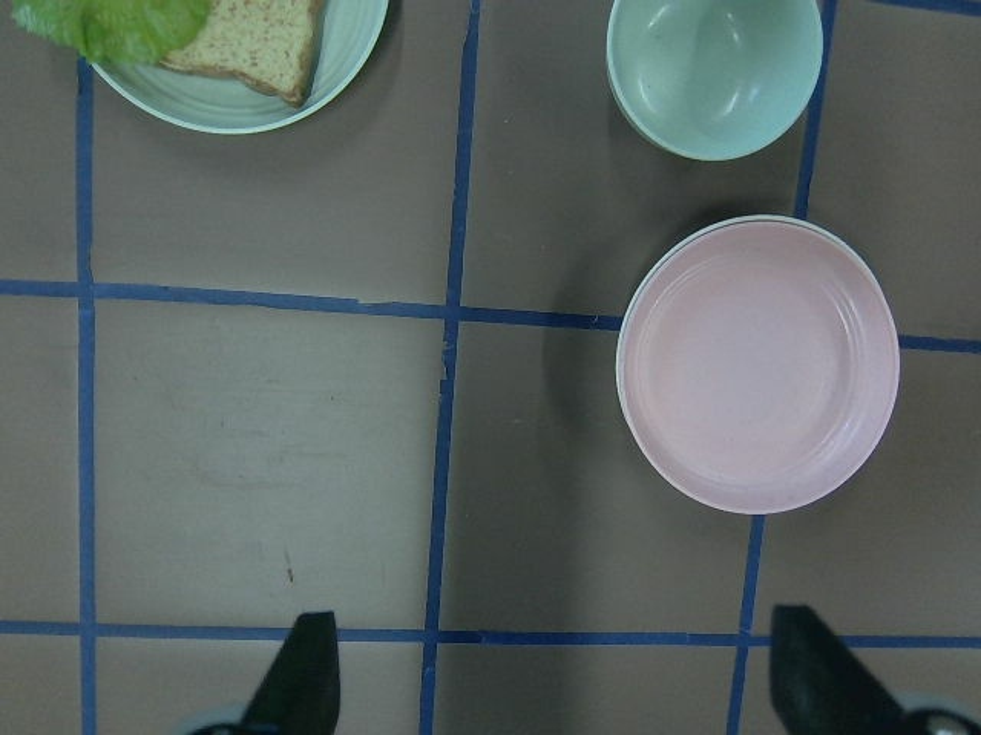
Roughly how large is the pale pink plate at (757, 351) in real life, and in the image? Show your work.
Physical size ≈ 20.7 cm
Opposite edges: (693, 235), (823, 495)
Apparent size = √((823 − 693)² + (495 − 235)²) = 291 px
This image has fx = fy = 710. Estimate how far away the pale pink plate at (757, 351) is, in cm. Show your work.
Depth = focal length × physical size ÷ apparent size = 710 × 20.7 ÷ 291 = 50.5 cm
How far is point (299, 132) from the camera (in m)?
0.472
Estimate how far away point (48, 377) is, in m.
0.475
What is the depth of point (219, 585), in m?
0.503
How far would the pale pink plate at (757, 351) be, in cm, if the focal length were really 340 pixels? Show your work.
Depth = focal length × physical size ÷ apparent size = 340 × 20.7 ÷ 291 = 24.2 cm
